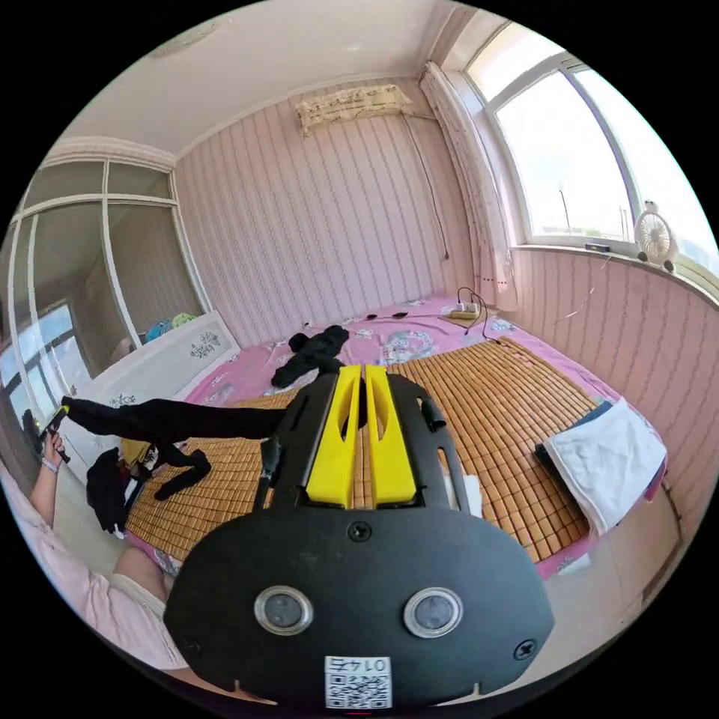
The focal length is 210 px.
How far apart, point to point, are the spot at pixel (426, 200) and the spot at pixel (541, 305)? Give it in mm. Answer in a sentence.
In the real scene, the spot at pixel (426, 200) and the spot at pixel (541, 305) are separated by 1237 millimeters, point to point.
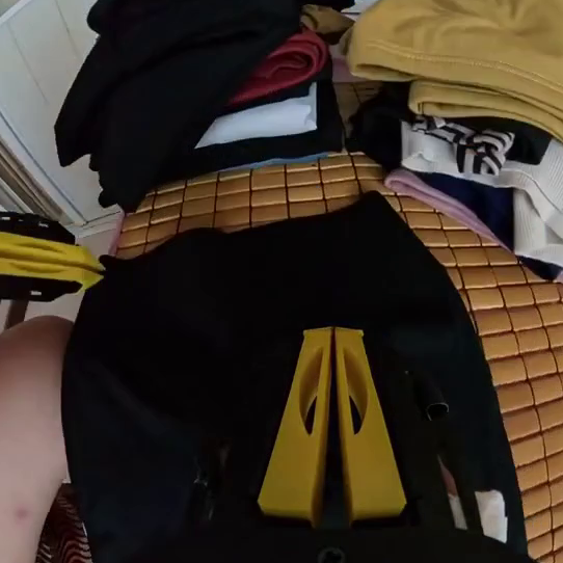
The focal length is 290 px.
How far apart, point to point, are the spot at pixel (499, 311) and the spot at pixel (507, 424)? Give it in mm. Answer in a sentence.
In the real scene, the spot at pixel (499, 311) and the spot at pixel (507, 424) are separated by 104 millimeters, point to point.
